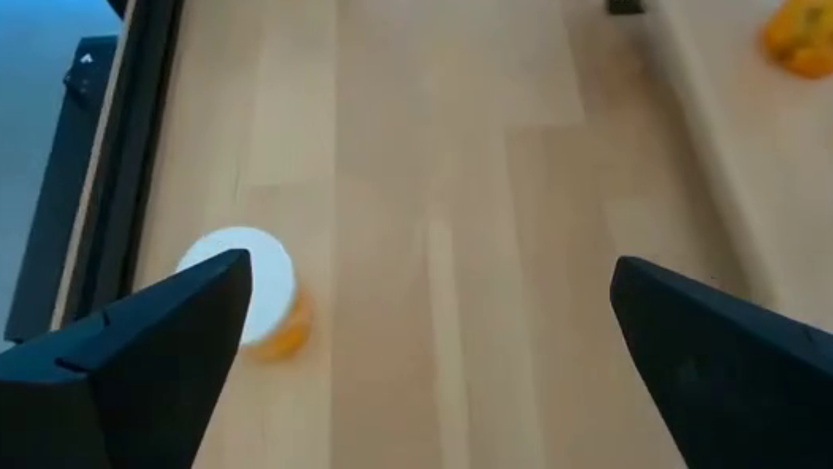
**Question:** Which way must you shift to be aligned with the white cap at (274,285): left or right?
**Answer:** Should be left.

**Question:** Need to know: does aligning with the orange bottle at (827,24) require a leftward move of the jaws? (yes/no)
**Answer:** No.

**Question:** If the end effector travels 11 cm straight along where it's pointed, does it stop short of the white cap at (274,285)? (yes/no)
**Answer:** No.

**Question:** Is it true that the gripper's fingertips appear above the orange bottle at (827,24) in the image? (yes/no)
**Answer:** No.

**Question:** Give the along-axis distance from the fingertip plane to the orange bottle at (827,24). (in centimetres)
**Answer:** Something like 13.5 cm.

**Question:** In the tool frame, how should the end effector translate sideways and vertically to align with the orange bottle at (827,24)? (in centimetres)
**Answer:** Shift 18.0 cm right and 4.7 cm up.

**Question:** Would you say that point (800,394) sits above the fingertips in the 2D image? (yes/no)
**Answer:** No.

